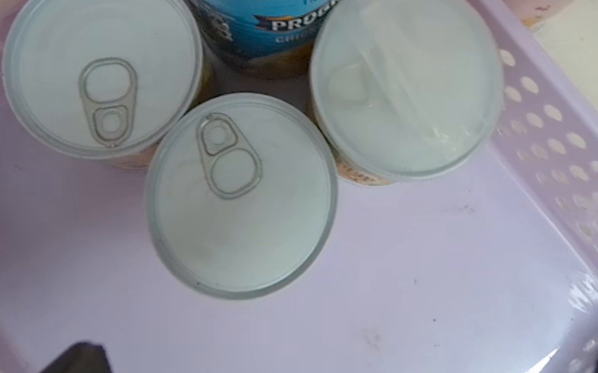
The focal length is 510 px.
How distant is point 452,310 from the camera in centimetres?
26.8

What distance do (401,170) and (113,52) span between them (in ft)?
0.404

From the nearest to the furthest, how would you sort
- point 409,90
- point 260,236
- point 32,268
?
point 409,90, point 260,236, point 32,268

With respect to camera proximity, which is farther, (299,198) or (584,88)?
(584,88)

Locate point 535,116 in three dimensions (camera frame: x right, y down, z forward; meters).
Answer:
(0.106, -0.029, 0.218)

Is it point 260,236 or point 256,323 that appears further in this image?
point 256,323

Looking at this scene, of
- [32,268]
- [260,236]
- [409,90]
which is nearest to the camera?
[409,90]

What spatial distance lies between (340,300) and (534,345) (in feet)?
0.334

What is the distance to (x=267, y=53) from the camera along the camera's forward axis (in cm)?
22.1

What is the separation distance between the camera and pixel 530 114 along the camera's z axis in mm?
221

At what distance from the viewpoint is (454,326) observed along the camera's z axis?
0.268 m

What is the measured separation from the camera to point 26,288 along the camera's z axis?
0.262m

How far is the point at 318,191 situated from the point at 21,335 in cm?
15.5

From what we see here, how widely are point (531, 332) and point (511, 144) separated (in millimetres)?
90

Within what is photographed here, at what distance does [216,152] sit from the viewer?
208mm

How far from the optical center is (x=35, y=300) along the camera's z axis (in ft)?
0.860

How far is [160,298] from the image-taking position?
26.4cm

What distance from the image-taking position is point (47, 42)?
0.682 ft

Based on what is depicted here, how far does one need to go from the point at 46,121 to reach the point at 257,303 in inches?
4.85

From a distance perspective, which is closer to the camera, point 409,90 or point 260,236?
point 409,90

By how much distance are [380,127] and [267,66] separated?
79 millimetres

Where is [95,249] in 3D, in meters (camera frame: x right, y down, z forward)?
(-0.095, 0.025, 0.264)

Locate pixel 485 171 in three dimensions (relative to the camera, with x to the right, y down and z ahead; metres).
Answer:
(0.101, -0.008, 0.271)
